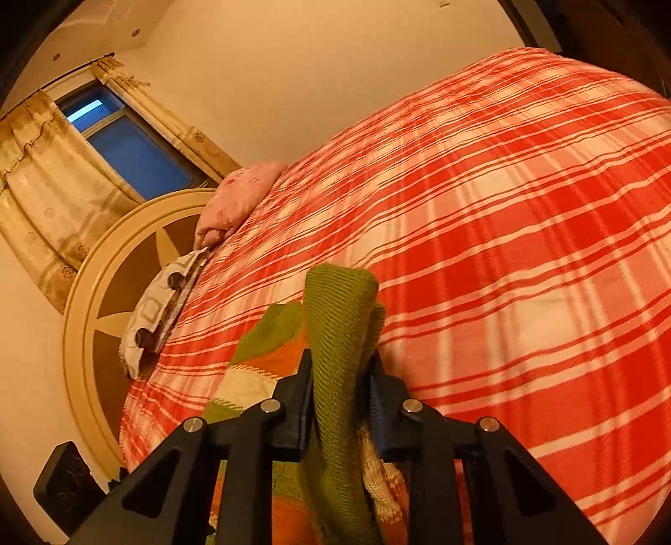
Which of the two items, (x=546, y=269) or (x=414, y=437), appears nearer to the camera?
(x=414, y=437)

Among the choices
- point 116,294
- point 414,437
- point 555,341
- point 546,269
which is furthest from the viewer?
point 116,294

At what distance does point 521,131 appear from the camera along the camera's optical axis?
9.52 inches

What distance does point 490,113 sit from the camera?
32.3cm

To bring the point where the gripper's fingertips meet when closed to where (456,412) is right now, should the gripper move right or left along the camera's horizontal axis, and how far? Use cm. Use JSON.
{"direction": "right", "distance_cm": 7.4}

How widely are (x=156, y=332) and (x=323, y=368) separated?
0.968 metres

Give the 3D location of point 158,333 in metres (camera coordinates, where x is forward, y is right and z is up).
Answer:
(0.779, -0.671, -0.170)

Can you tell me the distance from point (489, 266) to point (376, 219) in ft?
0.609

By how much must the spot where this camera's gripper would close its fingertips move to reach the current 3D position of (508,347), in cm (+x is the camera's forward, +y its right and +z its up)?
(1.0, 11.0, -0.3)

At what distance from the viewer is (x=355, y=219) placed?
38.9 centimetres

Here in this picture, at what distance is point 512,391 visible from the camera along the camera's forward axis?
0.399 ft

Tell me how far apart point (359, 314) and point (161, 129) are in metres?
1.952

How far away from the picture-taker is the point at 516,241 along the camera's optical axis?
175 mm

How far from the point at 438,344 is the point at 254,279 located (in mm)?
405

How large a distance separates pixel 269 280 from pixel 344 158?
42.3 cm

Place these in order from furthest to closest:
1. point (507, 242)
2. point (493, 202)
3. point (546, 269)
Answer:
1. point (493, 202)
2. point (507, 242)
3. point (546, 269)

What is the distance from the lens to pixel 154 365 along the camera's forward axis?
2.354 feet

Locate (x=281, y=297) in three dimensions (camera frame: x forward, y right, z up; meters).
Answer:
(0.395, -0.089, -0.015)

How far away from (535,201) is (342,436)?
246mm

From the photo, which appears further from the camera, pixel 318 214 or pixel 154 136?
pixel 154 136

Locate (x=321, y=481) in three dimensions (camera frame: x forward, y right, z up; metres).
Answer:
(0.075, -0.006, -0.071)

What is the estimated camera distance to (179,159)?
4.508 feet

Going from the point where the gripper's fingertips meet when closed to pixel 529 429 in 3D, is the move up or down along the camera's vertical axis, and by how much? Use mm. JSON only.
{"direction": "down", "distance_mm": 44}

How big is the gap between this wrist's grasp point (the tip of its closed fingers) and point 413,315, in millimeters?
101

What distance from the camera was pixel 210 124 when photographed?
1.420 m

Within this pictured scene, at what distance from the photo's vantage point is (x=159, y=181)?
1271 mm

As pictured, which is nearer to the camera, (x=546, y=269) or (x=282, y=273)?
(x=546, y=269)
